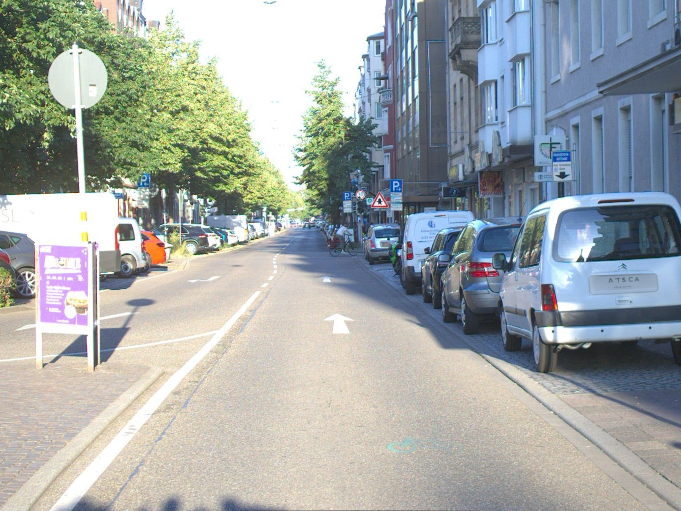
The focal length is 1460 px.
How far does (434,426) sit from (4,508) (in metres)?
4.39

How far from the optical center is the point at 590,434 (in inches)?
434

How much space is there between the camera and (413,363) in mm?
16722

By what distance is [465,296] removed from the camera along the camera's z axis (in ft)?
70.8

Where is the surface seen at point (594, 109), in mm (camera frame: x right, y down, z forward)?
(6177, -3523, 35414)

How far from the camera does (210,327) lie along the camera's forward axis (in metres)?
22.4

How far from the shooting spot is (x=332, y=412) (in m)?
12.2

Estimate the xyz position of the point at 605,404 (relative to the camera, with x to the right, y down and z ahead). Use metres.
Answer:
(2.28, 1.28, 12.58)

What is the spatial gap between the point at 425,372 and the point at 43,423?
5.59 metres

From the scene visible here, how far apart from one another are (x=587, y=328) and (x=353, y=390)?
2.40m

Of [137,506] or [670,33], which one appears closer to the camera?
[137,506]

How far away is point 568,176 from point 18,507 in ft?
91.9

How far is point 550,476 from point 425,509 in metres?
1.35

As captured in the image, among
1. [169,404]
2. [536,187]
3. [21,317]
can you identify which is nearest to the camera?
[169,404]

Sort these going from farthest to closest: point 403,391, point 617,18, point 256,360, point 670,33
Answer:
point 617,18, point 670,33, point 256,360, point 403,391

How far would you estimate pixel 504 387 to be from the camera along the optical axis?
47.1ft

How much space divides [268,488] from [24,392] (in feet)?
16.1

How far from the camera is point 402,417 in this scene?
11868 mm

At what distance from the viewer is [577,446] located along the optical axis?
415 inches

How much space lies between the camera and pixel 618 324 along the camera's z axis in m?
14.4

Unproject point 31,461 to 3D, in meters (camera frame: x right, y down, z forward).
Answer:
(-1.95, 1.29, 9.22)

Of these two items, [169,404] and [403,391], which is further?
[403,391]
